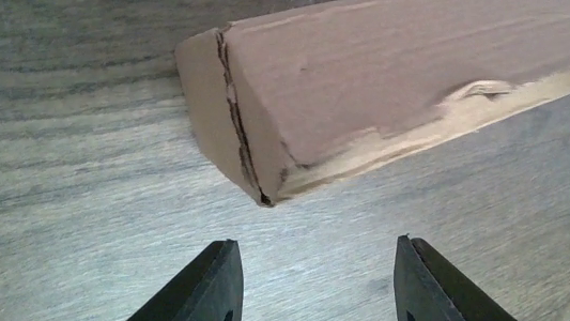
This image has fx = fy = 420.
In the wrist camera image, the vertical offset of the cardboard located at column 308, row 96 from the gripper's pointing line is 3 centimetres up.
